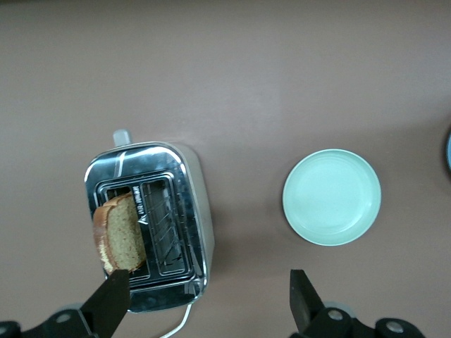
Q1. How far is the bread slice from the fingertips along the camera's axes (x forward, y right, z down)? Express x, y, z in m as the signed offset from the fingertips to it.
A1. (0.202, -0.137, 0.026)

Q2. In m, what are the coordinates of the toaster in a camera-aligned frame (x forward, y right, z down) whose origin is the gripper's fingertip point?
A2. (0.221, -0.085, -0.062)

